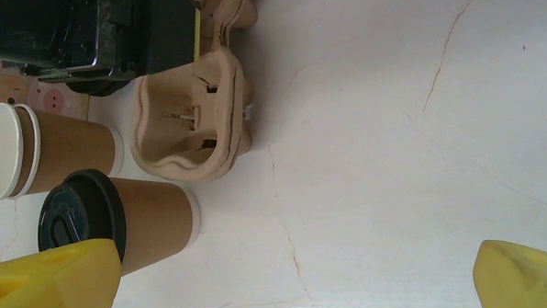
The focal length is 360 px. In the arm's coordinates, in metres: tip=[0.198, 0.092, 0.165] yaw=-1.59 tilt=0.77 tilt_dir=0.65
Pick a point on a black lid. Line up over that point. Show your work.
Black lid: pixel (83, 210)
Going straight down, the gripper lands at: (423, 207)
Error right in the picture ≈ -0.198 m
Error up in the picture ≈ -0.005 m
Picture right, in the arm's axes = (cos(yaw), sin(yaw)) = (cos(-1.59), sin(-1.59)) = (-0.019, -1.000)
Picture up, in the arm's axes = (-sin(yaw), cos(yaw)) = (1.000, -0.019)
Move = error right × picture right + error up × picture up = -0.198 × (-0.019, -1.000) + (-0.005) × (1.000, -0.019) = (-0.001, 0.198) m
Goal = tip + move = (0.198, 0.092) + (-0.001, 0.198) = (0.197, 0.290) m
Distance to move = √((-0.001)² + 0.198²) = 0.198 m
Already lined up (within 0.02 m)? 0.198 ≥ 0.02, so no
